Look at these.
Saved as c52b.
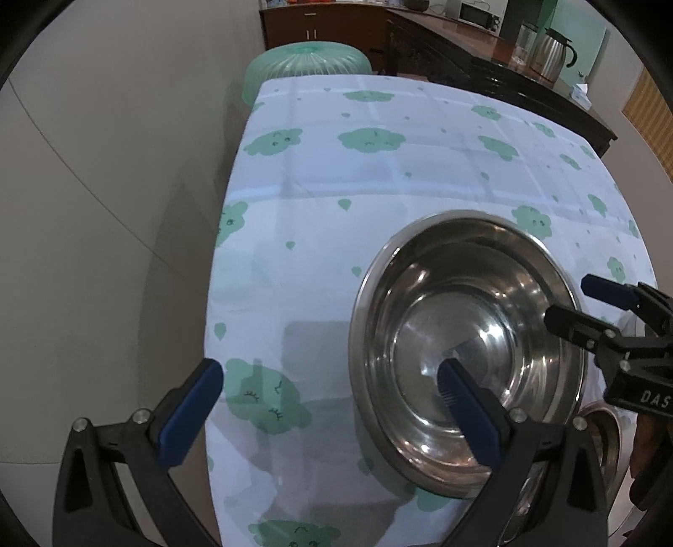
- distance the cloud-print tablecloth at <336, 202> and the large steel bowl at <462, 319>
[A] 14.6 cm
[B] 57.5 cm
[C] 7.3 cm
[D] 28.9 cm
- [A] 14.6 cm
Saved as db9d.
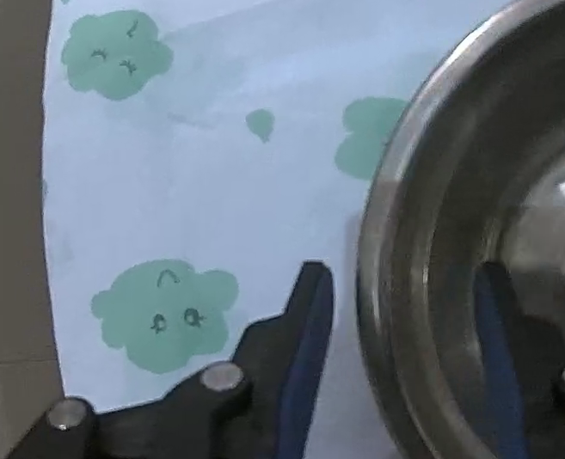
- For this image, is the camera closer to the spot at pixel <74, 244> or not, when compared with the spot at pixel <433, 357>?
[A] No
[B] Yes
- [A] No
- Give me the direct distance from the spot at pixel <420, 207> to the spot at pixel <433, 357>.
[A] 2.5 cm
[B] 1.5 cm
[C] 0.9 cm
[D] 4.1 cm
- [D] 4.1 cm
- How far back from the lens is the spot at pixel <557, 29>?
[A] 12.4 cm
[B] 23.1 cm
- [A] 12.4 cm
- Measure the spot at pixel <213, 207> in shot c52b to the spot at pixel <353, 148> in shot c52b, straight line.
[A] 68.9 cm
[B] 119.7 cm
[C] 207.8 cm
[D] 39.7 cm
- [A] 68.9 cm
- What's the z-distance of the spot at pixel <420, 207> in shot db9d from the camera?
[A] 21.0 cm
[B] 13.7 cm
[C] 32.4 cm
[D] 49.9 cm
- [B] 13.7 cm
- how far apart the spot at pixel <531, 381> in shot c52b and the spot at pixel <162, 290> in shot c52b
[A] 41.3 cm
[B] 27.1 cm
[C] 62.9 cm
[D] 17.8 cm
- [C] 62.9 cm
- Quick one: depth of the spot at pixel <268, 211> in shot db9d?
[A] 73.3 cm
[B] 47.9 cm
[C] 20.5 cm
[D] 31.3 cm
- [C] 20.5 cm
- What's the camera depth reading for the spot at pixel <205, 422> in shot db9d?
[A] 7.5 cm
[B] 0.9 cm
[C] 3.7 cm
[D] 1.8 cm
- [A] 7.5 cm
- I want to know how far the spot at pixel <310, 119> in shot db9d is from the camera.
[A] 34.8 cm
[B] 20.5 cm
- [B] 20.5 cm
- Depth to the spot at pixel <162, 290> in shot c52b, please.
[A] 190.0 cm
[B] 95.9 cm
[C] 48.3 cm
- [C] 48.3 cm
